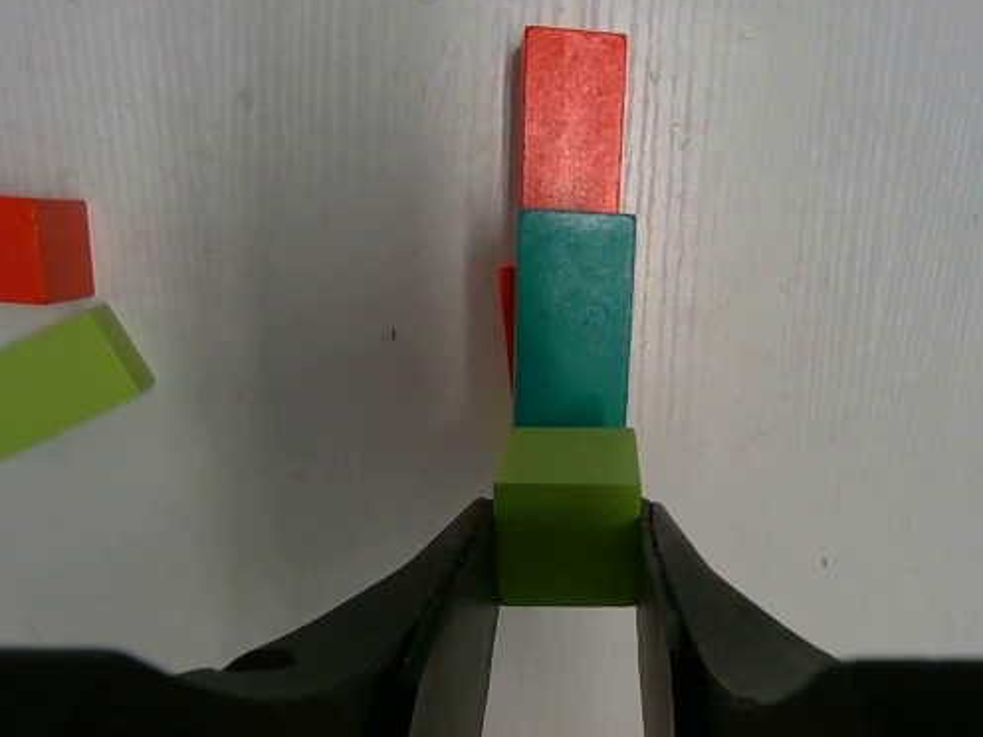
Query: Determine how far the end effector tips are from the teal bar at <573, 276>.
Result: About 5.3 centimetres.
Query: fingers to the green block at <569, 484> how far
Result: About 1.8 centimetres.
